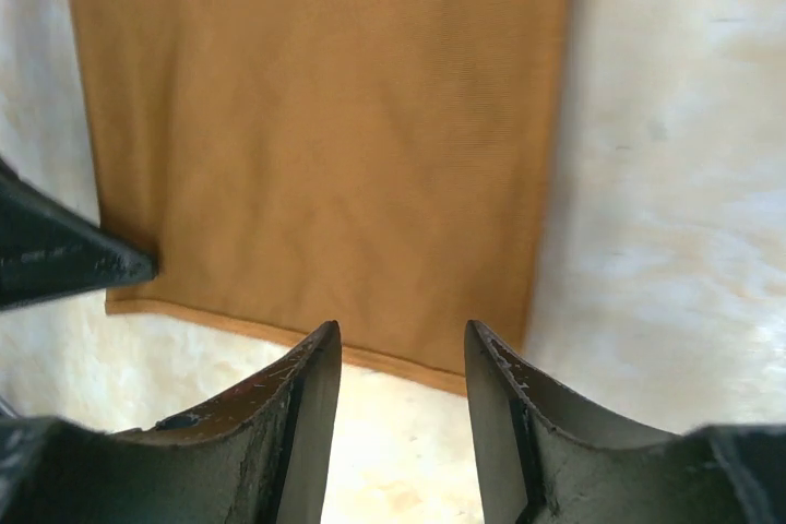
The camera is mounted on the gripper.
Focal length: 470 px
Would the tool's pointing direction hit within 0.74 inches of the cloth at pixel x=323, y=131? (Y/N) N
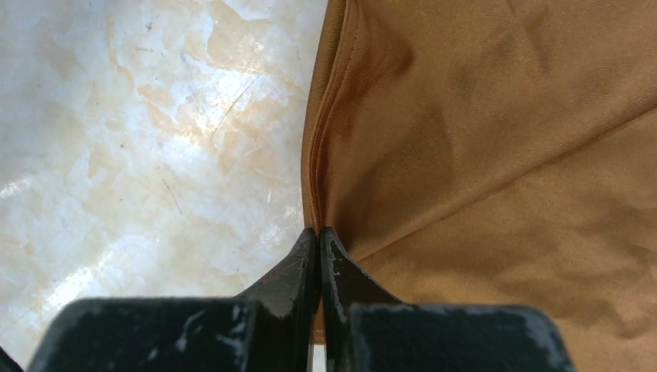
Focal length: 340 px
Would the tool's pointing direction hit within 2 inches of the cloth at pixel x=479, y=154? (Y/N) N
